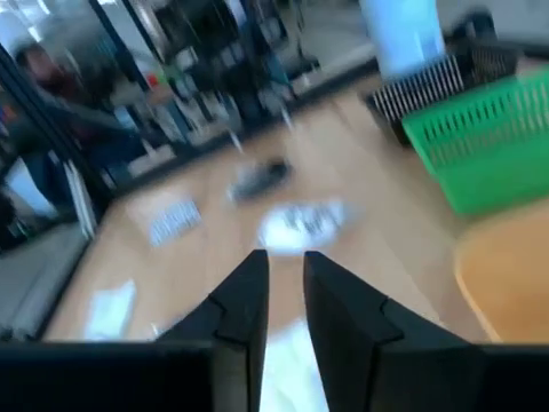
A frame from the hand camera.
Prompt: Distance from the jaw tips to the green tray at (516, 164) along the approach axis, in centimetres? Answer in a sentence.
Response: The axial distance from the jaws to the green tray at (516, 164) is 17.8 centimetres.

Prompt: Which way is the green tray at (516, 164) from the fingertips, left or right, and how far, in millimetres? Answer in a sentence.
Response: With respect to the gripper tips, the lateral displacement of the green tray at (516, 164) is 188 millimetres to the right.

